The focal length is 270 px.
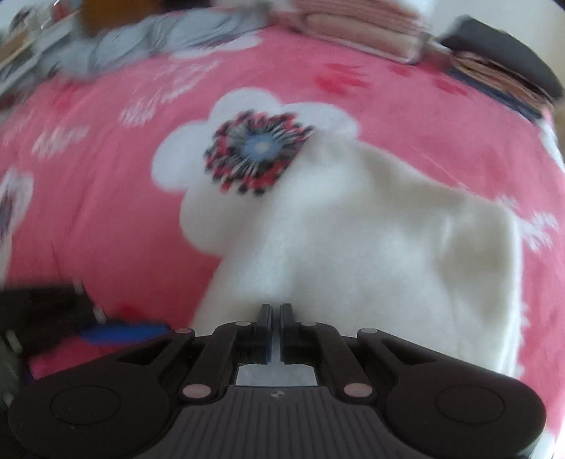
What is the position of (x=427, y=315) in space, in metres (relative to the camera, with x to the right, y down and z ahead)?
(0.087, 0.050, 0.142)

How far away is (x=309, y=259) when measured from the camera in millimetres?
168

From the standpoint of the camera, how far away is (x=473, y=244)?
0.160 meters

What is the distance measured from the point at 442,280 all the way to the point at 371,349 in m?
0.111

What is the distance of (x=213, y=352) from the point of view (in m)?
0.069

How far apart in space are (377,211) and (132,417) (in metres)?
0.177

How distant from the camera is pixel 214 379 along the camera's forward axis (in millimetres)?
57

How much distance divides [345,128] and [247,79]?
18.6cm

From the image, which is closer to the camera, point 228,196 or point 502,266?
point 502,266

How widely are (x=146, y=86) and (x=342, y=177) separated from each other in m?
0.406

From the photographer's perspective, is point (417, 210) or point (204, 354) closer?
point (204, 354)

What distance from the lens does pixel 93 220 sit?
0.256 meters

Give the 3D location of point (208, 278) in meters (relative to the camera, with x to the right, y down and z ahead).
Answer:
(-0.062, 0.041, 0.224)

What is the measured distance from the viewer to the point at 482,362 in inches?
4.66

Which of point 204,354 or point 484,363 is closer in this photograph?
point 204,354

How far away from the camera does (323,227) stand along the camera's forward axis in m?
0.183

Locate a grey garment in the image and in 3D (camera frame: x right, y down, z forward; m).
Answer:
(150,41), at (-0.309, -0.456, 0.484)

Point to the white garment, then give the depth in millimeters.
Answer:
(373, 233), 177 millimeters

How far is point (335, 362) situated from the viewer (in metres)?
0.065
